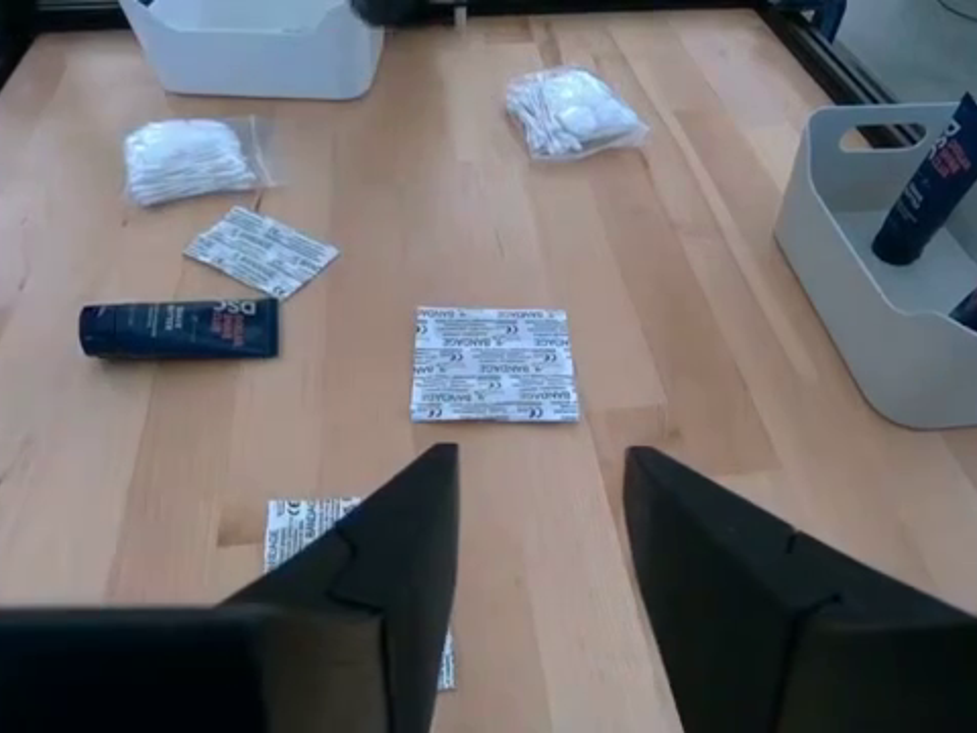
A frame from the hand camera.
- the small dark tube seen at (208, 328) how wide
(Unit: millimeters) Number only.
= 32
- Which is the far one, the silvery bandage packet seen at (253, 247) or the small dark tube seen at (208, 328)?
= silvery bandage packet
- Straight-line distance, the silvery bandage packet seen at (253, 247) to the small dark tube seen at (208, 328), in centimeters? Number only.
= 9
